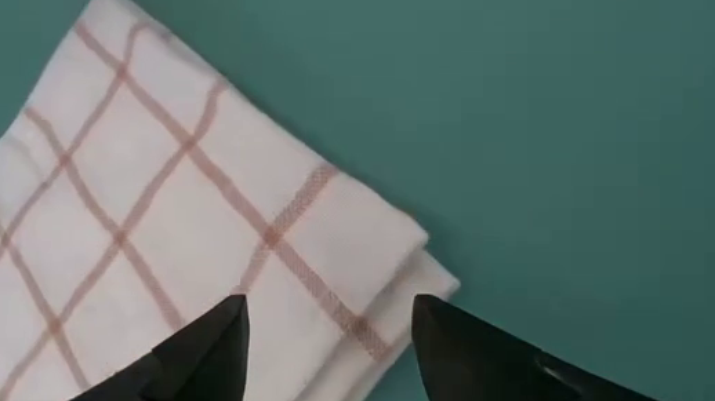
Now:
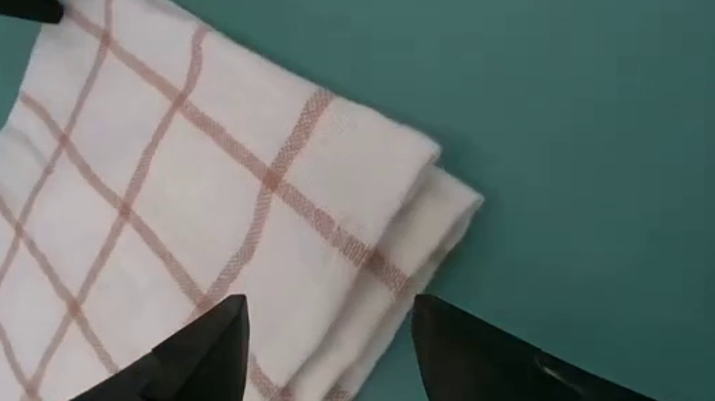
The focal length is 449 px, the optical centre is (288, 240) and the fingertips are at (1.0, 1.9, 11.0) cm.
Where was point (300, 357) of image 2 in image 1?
out of view
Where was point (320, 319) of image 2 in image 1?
[304, 371]
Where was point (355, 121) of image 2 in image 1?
[355, 198]
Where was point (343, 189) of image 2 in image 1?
[337, 257]
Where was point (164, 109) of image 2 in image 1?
[173, 150]
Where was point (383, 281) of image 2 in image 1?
[364, 346]
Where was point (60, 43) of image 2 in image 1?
[74, 65]
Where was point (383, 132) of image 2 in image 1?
[379, 213]
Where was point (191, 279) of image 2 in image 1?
[179, 315]
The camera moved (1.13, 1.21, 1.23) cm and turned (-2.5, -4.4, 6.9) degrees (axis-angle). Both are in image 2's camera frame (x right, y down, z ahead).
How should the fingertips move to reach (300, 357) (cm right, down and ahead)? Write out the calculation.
Match in image 1: out of view, so can't triangulate
Depth by eye ≈ 14.4 cm
Right of the camera = (x - centre x) · depth / focal length = (300 - 288) · 14.4 / 449 = 0.4 cm
Down from the camera = (y - centre y) · depth / focal length = (357 - 240) · 14.4 / 449 = 3.8 cm
Offset = (right, down, depth) - fingertips = (0.4, 3.8, 14.4) - (1.0, 1.9, 11.0) = (-0.6, 1.9, 3.4) cm
Between the fingers? no
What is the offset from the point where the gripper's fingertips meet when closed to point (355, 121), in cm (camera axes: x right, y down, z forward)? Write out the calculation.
Match in image 1: (355, 198)
Lens distortion: small
Without the rotation = (355, 198) rotated by (2.5, 4.4, -6.9) degrees = (384, 167)
Disparity in y = 167 - 121 = 46 px
Pixels from centre = 167 - 240 = -73 px
Depth = (focal length · move down - pixels from centre · move ahead) / disparity = (449 · 1.21 - (-73) · 1.23) / 46 = (543.29 - (-89.79)) / 46 = 633.08 / 46 = 13.8 cm
Right of the camera = (x - centre x) · depth / focal length = (355 - 288) · 13.8 / 449 = 2.1 cm
Down from the camera = (y - centre y) · depth / focal length = (121 - 240) · 13.8 / 449 = -3.7 cm
Offset = (right, down, depth) - fingertips = (2.1, -3.7, 13.8) - (1.0, 1.9, 11.0) = (1.1, -5.6, 2.8) cm
Between the fingers? no
